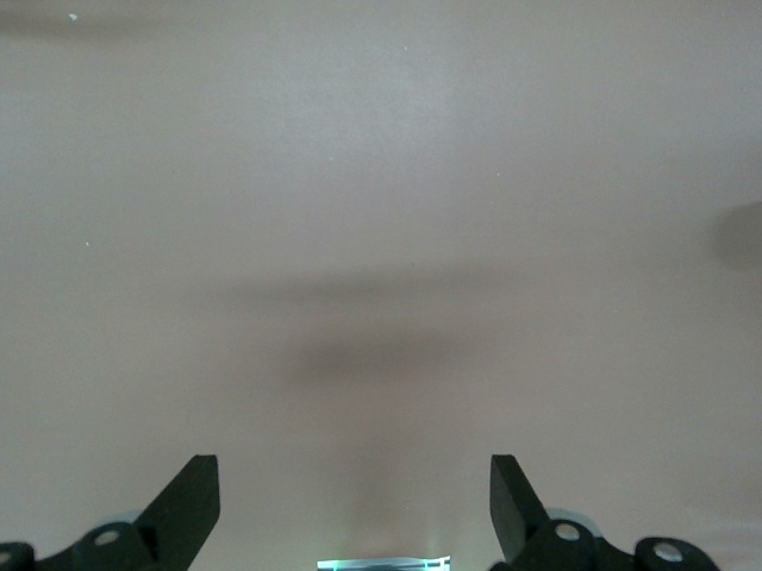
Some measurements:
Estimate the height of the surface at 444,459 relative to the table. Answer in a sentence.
Its height is 0.000m.
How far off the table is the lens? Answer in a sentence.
The camera is at 0.551m.
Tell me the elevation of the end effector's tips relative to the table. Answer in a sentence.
The tips are 0.410m up.
